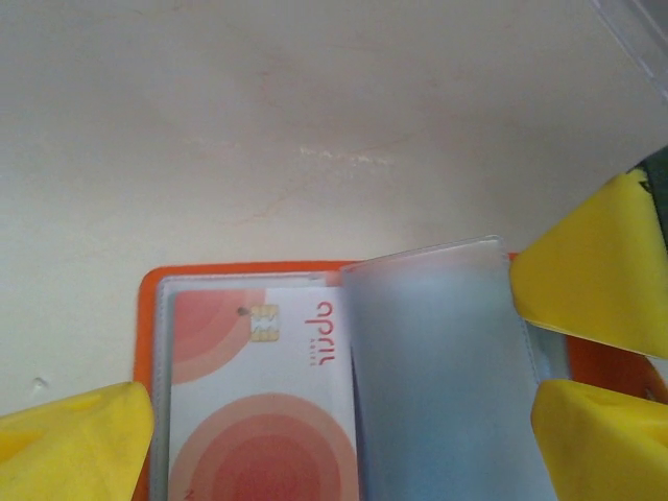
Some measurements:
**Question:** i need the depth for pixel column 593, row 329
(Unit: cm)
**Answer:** 7.9 cm

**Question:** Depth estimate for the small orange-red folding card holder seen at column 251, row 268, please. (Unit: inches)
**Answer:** 5.6 in

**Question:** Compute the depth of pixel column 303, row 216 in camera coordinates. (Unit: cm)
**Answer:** 15.0 cm

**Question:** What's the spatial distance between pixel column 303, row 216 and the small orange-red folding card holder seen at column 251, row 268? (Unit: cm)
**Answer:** 2.7 cm

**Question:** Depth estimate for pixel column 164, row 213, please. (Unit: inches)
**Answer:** 5.5 in

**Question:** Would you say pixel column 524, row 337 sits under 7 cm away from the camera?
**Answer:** no

